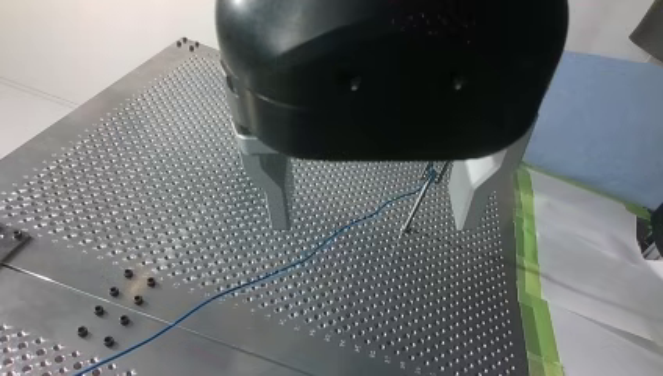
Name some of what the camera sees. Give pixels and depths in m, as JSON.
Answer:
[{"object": "table", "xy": [116, 180], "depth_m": 0.702}]

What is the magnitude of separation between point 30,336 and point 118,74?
1.528m

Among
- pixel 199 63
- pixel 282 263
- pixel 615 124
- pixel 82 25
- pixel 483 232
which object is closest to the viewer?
pixel 282 263

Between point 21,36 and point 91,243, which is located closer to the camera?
point 91,243

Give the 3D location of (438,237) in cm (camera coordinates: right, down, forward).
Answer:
(17.3, 5.9, 80.8)

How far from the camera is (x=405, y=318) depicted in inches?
25.66

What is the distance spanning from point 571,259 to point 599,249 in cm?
10.8

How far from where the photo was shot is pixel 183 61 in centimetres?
102.6

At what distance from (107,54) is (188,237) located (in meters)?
1.400

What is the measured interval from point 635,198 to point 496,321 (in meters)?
0.716

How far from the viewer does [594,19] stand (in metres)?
1.489

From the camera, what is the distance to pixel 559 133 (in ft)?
4.192

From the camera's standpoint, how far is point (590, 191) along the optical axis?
1.098 m

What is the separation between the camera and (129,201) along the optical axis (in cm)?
67.8

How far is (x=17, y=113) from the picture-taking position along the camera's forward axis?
1833 mm

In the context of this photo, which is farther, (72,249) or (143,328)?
(72,249)

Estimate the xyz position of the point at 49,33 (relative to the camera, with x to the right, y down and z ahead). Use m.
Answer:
(-1.060, -0.622, 1.752)

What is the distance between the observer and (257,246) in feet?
2.225
